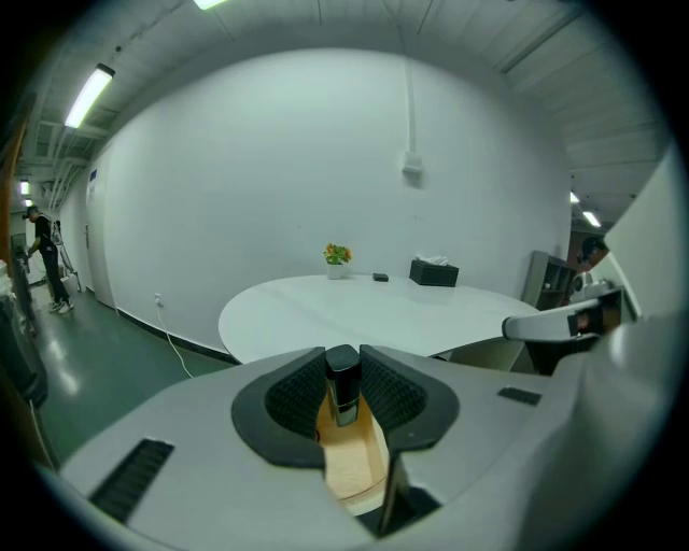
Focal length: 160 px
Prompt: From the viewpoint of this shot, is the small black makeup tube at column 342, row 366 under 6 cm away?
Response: no

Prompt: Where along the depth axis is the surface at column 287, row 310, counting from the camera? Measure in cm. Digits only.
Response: 39.7

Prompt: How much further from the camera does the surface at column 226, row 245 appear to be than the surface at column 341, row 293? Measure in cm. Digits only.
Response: 20.7

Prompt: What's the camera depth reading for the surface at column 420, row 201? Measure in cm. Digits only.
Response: 72.5

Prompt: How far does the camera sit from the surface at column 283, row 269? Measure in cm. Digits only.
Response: 79.2

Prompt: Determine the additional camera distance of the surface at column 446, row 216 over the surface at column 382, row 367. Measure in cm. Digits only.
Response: 65.9

